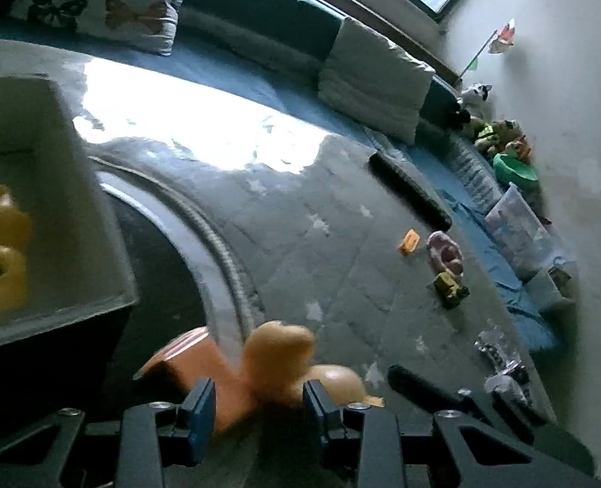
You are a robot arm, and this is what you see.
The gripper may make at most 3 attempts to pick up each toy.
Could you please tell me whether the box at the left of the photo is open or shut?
The box is open at the top.
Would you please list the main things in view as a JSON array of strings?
["table", "open box", "yellow toys", "orange block", "long black object", "small orange item", "pink toy", "sofa", "cushions", "soft toys", "green bowl", "plastic bin", "gripper"]
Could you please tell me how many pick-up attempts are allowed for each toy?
3 attempts
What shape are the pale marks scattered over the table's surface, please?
Small stars
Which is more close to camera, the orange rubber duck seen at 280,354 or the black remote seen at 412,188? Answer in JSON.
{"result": "orange rubber duck"}
